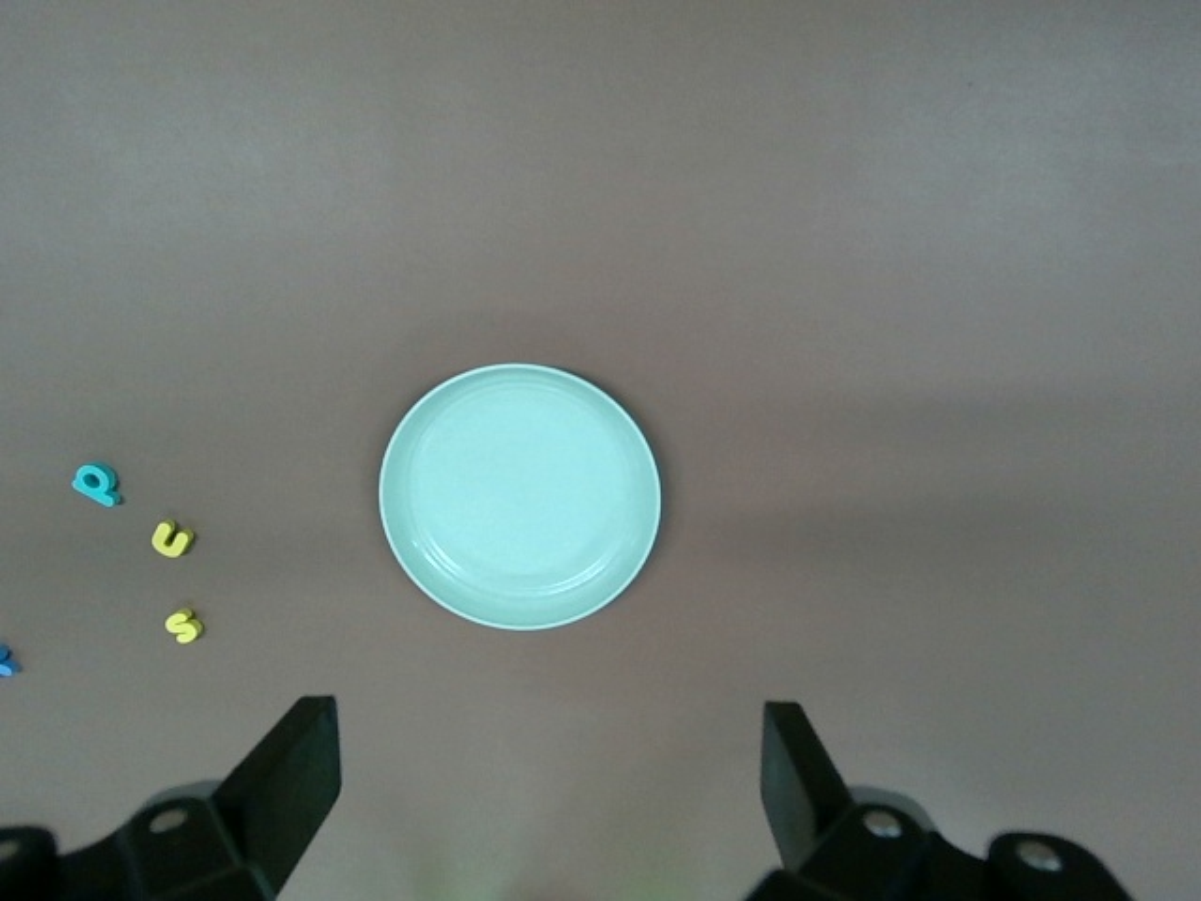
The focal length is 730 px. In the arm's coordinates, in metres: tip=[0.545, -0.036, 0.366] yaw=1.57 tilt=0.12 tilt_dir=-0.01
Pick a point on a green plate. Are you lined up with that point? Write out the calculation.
Green plate: pixel (522, 494)
Spot straight below the gripper: (584, 416)
Error right in the picture ≈ -0.047 m
Error up in the picture ≈ -0.058 m
Picture right, in the arm's axes = (cos(yaw), sin(yaw)) = (cos(1.57), sin(1.57)) = (0.001, 1.000)
Picture up, in the arm's axes = (-sin(yaw), cos(yaw)) = (-1.000, 0.001)
Move = error right × picture right + error up × picture up = -0.047 × (0.001, 1.000) + (-0.058) × (-1.000, 0.001) = (0.058, -0.047) m
New position = tip + move = (0.545, -0.036) + (0.058, -0.047) = (0.603, -0.083) m
Distance to move = √(0.058² + (-0.047)²) = 0.075 m
Lined up (within 0.02 m)? 0.075 ≥ 0.02, so no
